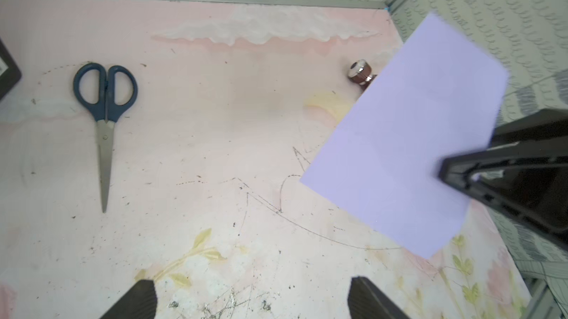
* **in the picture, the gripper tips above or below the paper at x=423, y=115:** below
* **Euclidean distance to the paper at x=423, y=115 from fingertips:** 14.5 cm
